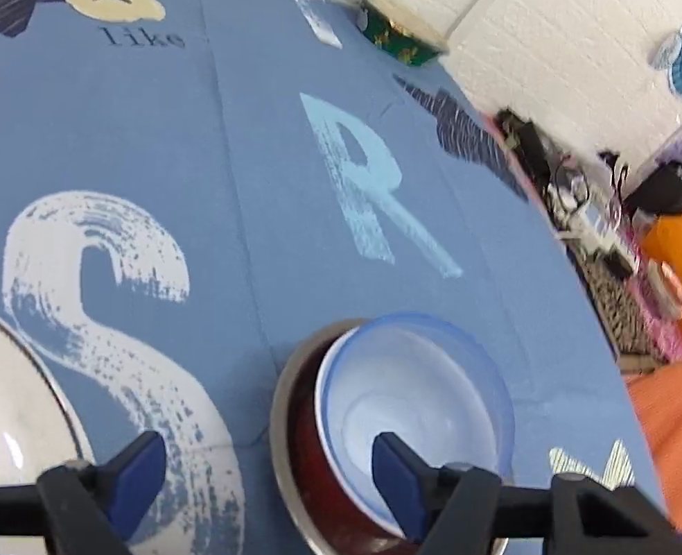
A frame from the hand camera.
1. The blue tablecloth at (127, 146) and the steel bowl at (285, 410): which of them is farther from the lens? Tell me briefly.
That's the blue tablecloth.
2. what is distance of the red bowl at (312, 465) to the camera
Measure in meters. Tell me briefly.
Around 0.198 meters.
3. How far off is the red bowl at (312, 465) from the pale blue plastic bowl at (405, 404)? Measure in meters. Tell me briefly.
~0.077 meters
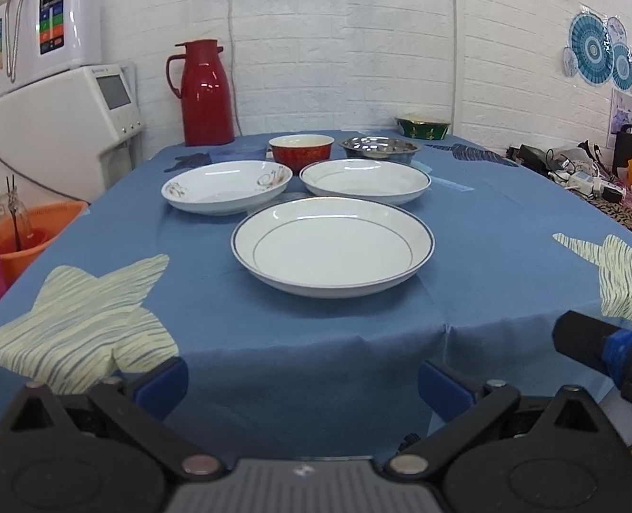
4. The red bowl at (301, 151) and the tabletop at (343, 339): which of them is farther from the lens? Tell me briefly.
That's the red bowl.
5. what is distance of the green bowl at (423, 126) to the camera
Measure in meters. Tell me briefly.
Around 0.885 meters.
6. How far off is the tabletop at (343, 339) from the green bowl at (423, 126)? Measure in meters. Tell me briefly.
~0.813 meters
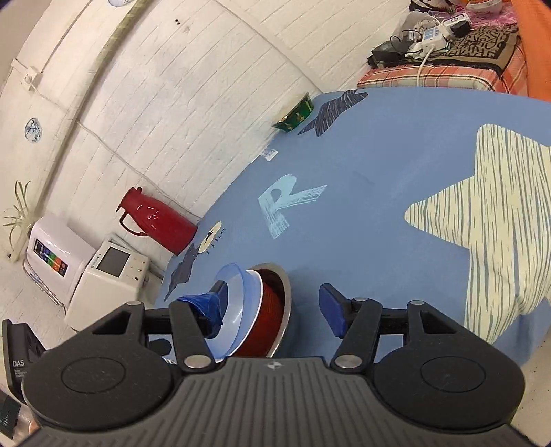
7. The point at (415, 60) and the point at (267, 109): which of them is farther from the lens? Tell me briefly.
That's the point at (267, 109).
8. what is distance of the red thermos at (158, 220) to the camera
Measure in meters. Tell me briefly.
Around 0.849 meters.
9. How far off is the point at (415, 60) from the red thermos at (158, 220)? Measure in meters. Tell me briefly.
~1.015 meters
